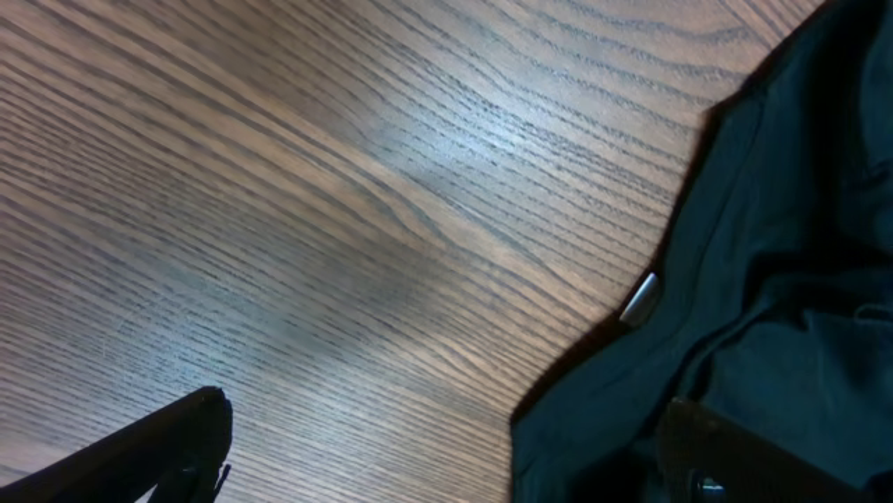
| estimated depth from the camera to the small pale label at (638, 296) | 8 inches. |
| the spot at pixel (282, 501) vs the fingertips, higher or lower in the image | Lower. |
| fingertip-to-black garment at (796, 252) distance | 8 inches. |
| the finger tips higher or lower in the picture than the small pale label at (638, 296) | Lower. |
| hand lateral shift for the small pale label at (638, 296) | Right: 3 inches. |
